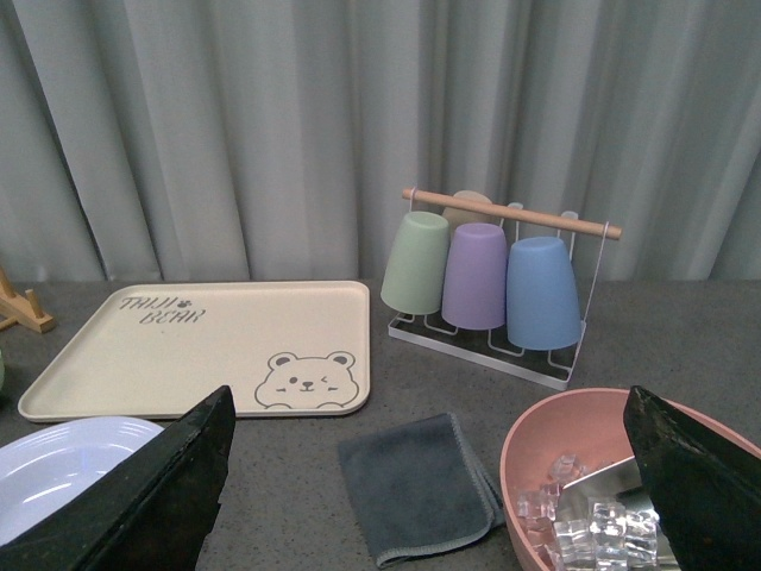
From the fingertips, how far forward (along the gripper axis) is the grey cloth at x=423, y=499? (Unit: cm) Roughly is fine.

19 centimetres

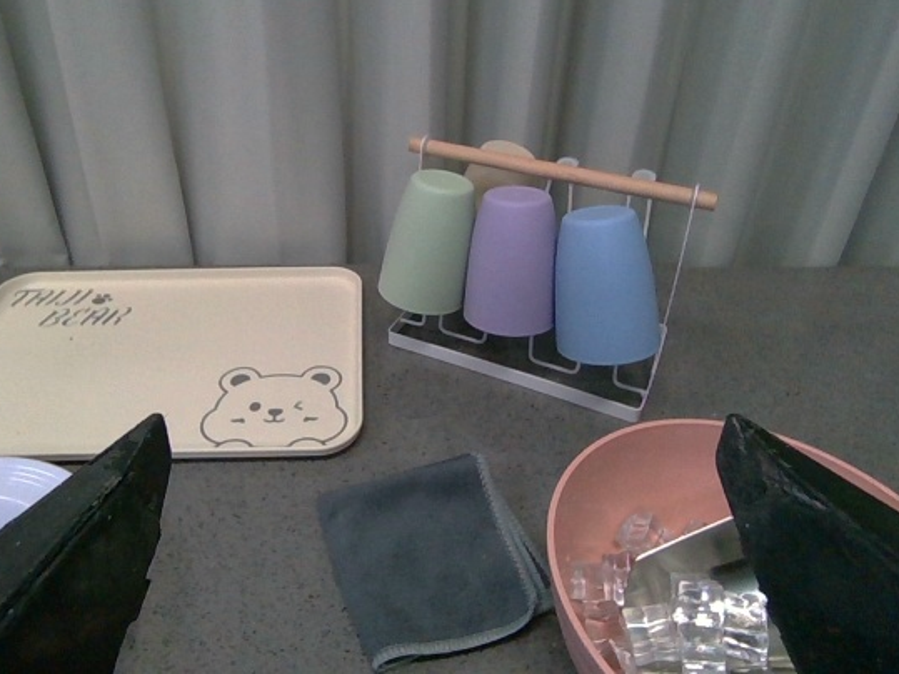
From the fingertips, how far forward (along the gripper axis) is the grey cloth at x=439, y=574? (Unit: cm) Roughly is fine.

19 centimetres

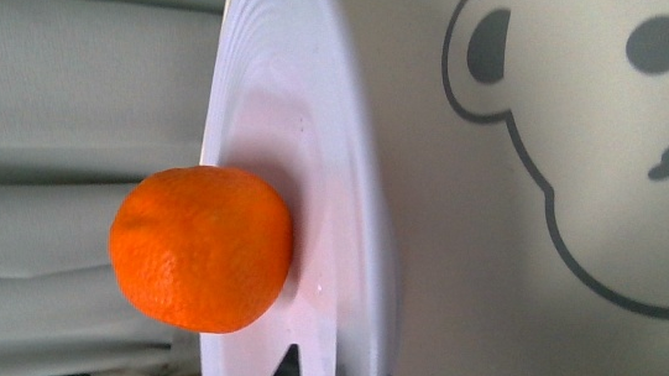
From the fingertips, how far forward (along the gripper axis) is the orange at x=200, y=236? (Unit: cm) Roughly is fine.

6 centimetres

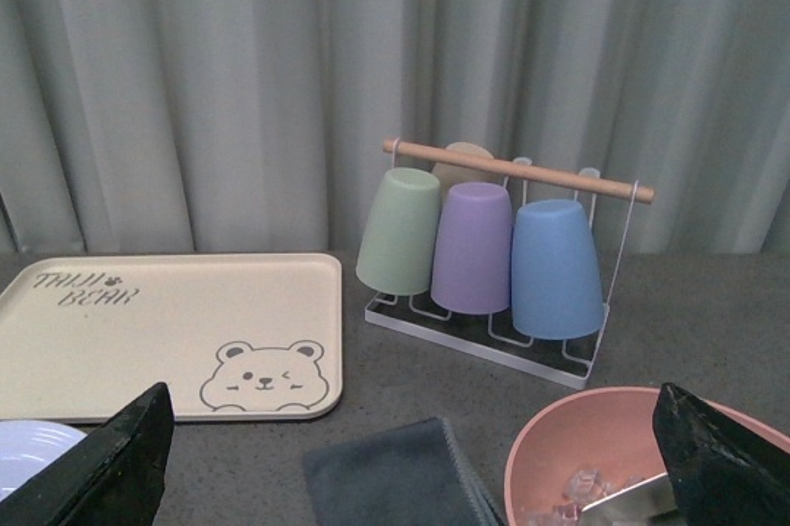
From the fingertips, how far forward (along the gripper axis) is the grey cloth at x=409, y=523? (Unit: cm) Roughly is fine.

19 centimetres

